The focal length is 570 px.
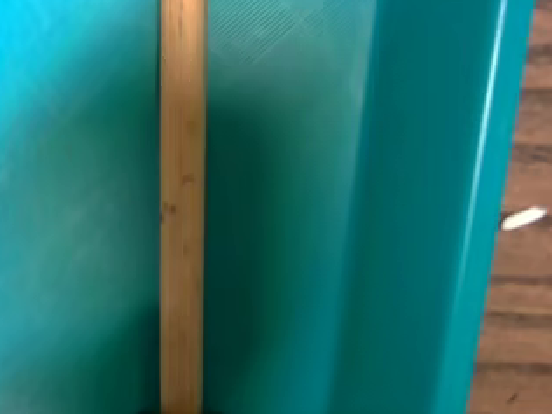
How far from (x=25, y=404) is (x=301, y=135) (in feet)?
0.218

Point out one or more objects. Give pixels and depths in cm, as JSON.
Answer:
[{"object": "teal tray", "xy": [27, 275], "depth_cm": 9.0}]

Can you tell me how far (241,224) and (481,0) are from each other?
45mm

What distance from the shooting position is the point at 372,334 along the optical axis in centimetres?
9.2

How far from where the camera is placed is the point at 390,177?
0.298 ft

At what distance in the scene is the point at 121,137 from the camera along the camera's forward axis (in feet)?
0.295

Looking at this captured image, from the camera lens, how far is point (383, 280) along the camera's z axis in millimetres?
90

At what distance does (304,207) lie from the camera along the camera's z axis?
0.095m

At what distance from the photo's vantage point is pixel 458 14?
82 millimetres

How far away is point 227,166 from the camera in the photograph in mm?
93

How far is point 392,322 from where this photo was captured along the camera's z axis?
8.8 centimetres

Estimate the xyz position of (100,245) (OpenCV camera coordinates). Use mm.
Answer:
(-29, 6, 91)

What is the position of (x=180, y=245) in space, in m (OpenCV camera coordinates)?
(-0.015, 0.006, 0.090)

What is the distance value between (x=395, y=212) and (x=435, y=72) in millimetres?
20

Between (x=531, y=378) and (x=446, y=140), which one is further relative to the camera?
(x=531, y=378)

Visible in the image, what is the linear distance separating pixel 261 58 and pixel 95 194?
0.113ft
